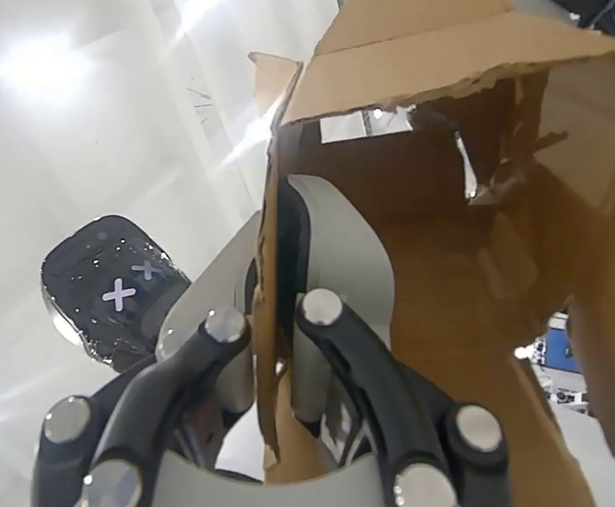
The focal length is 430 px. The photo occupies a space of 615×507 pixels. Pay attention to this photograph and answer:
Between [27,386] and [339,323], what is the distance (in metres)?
4.178

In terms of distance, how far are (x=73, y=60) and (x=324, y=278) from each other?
4.111 m

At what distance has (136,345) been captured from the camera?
50.6 cm

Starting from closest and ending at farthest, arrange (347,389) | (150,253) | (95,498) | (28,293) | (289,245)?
(95,498)
(347,389)
(289,245)
(150,253)
(28,293)

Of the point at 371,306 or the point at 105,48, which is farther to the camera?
the point at 105,48

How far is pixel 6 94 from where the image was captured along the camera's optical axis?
2.977 meters

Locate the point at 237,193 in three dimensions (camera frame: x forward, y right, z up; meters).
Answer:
(4.641, -0.701, 0.684)

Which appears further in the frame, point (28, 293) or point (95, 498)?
point (28, 293)

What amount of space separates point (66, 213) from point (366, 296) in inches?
154.86

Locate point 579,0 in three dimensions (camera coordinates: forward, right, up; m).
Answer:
(0.196, 0.131, 0.120)

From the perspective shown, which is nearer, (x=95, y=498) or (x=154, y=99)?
(x=95, y=498)

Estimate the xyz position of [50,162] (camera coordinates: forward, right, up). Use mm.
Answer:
(3281, -2127, 759)

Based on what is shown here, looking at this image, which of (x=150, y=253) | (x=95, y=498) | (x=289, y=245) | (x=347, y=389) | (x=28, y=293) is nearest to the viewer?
(x=95, y=498)

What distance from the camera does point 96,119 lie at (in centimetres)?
348.5

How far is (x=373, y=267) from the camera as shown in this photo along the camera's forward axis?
0.319 ft

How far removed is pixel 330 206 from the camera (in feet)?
0.341

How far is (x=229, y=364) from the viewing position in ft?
0.271

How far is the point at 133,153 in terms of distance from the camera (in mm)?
3769

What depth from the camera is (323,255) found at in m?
0.097

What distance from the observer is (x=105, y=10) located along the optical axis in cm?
340.1

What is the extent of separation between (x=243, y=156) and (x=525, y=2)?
4590mm

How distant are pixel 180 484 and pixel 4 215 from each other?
3.873 metres

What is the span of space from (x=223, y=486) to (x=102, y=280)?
20.29 inches
